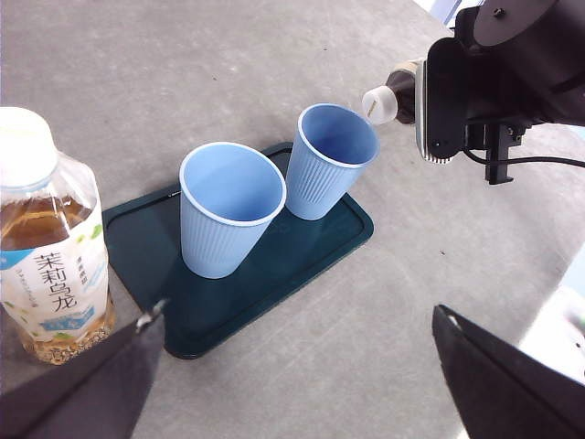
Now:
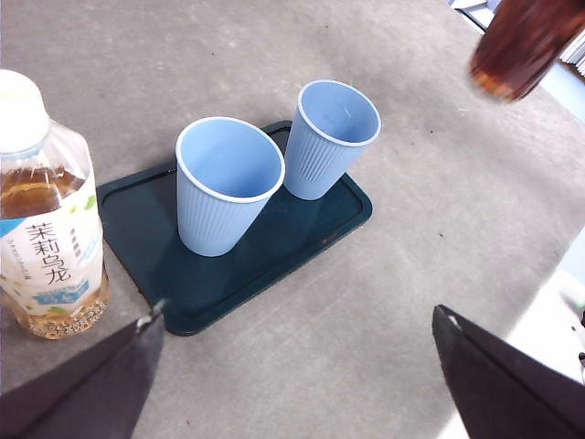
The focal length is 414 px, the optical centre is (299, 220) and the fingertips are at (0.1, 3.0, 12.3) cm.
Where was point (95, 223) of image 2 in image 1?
[101, 250]
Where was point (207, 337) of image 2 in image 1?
[211, 360]
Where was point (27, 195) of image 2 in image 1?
[36, 225]
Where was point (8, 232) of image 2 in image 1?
[17, 263]
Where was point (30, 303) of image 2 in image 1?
[37, 329]
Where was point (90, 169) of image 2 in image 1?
[97, 198]
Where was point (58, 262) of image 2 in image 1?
[64, 290]
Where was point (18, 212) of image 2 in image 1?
[27, 243]
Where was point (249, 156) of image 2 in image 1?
[251, 180]
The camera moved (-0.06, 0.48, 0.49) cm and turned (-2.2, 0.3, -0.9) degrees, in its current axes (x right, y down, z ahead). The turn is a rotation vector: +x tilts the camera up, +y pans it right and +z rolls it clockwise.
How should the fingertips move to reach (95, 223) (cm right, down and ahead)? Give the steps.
Same point in image 1: (101, 250)
Lens distortion: small
With the camera's turn undone = (101, 250) rotated by (2.2, -0.3, 0.9) degrees = (98, 231)
Shift in y = 231 - 223 = 8 px, too small to triangulate
Depth ≈ 23.3 cm
Right of the camera = (x - centre x) × depth / focal length = (95 - 299) × 23.3 / 414 = -11.5 cm
Down from the camera = (y - centre y) × depth / focal length = (223 - 220) × 23.3 / 414 = 0.2 cm
From the fingertips = (right, down, depth) - fingertips = (-11.5, 0.2, 23.3) - (0.1, 3.0, 12.3) = (-11.6, -2.8, 11.0) cm
If I closed now, would that point be between the fingertips? no
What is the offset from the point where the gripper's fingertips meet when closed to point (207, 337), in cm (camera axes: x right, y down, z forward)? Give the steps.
Same point in image 1: (211, 360)
Lens distortion: small
With the camera's turn undone = (211, 360) rotated by (2.2, -0.3, 0.9) degrees = (208, 341)
Shift in y = 341 - 337 = 4 px, too small to triangulate
Depth ≈ 35.2 cm
Right of the camera = (x - centre x) × depth / focal length = (207 - 299) × 35.2 / 414 = -7.8 cm
Down from the camera = (y - centre y) × depth / focal length = (337 - 220) × 35.2 / 414 = 9.9 cm
From the fingertips = (right, down, depth) - fingertips = (-7.8, 9.9, 35.2) - (0.1, 3.0, 12.3) = (-7.9, 6.9, 22.9) cm
If I closed now, would that point be between the fingertips? no
